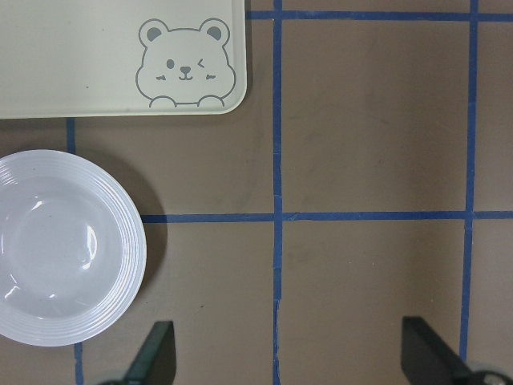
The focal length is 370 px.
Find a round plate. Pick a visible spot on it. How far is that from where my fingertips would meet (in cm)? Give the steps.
Where the fingertips would meet: at (285, 326), depth ≈ 16.0 cm
Round plate: at (55, 249), depth ≈ 44.9 cm
Forward = object depth - fingertip depth = 44.9 - 16.0 = 28.9 cm
Right of the fingertips ≈ -25.6 cm
Down from the fingertips ≈ 1.1 cm
Straight-line distance = sqrt(forward^2 + right^2 + down^2) = sqrt(28.9^2 + (-25.6)^2 + 1.1^2) = 38.6 cm
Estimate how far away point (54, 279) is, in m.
0.451
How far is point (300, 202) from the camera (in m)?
0.461
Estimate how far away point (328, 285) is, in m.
0.472
